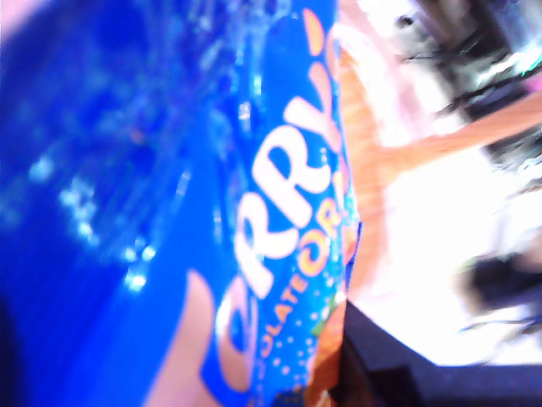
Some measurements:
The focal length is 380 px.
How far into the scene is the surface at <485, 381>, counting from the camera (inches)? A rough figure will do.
2 inches.
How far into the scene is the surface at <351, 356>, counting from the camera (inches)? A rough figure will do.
3 inches.
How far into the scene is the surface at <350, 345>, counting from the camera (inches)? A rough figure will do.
3 inches.
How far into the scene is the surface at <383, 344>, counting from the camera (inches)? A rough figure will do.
3 inches.
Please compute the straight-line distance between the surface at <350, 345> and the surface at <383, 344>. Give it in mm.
7 millimeters.
